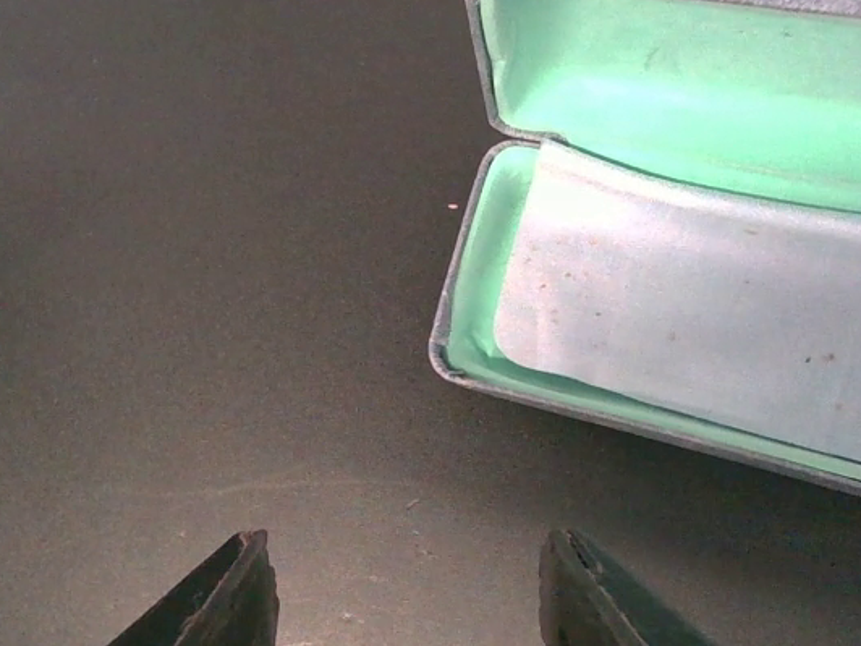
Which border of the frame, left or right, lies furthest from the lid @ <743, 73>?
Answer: left
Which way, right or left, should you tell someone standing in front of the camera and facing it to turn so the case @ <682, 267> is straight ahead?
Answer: left
